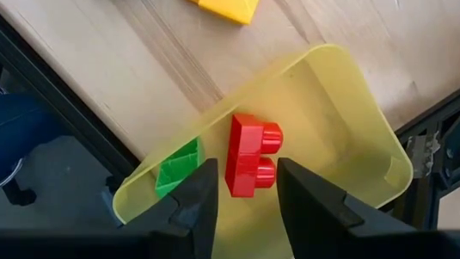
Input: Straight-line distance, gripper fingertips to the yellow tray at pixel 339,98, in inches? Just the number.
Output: 5.9
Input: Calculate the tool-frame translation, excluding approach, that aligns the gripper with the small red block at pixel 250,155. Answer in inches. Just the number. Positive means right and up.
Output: 0.4, -1.7
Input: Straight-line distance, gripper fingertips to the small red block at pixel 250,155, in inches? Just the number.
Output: 4.3
